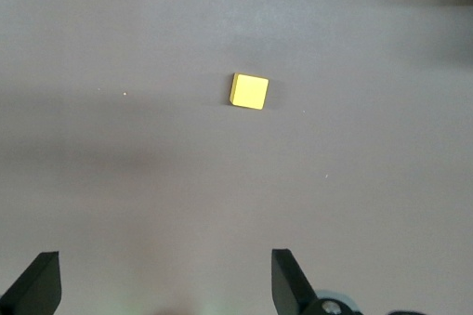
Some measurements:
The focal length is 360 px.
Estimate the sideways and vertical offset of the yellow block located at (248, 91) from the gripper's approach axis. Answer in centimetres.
You'd move 10.9 cm to the right and 6.6 cm up.
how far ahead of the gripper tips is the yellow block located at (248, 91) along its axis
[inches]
Approximately 16.8 in.
